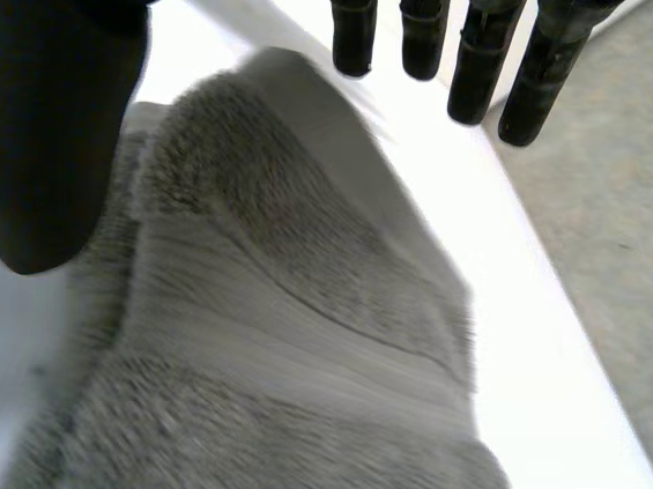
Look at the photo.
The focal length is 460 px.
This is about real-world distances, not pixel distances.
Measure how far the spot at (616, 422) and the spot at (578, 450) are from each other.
17.7 cm
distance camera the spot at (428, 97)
64.7 cm
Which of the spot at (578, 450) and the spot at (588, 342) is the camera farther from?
The spot at (588, 342)
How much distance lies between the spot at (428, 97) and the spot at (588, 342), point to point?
41.5 cm
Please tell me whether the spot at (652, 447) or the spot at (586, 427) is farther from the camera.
The spot at (652, 447)
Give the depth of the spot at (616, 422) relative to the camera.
53.7 cm
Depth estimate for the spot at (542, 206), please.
74.6 cm
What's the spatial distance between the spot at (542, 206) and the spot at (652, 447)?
37.1 cm
